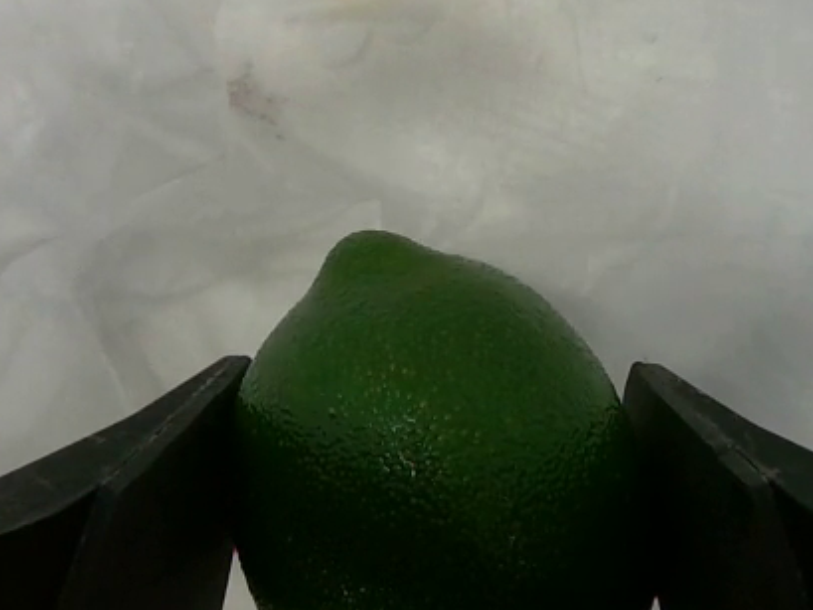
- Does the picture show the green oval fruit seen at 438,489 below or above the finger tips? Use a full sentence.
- The green oval fruit seen at 438,489 appears below the finger tips in the picture.
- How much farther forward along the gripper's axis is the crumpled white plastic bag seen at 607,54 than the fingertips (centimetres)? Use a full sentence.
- The approach depth from the fingertips to the crumpled white plastic bag seen at 607,54 is about 6.7 cm.
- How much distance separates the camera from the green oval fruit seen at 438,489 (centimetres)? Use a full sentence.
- In camera coordinates, the green oval fruit seen at 438,489 has a depth of 9.8 cm.
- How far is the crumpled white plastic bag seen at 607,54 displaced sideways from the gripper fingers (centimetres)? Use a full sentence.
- I need to move sideways to line up with the crumpled white plastic bag seen at 607,54, and the move is 3.6 cm to the right.
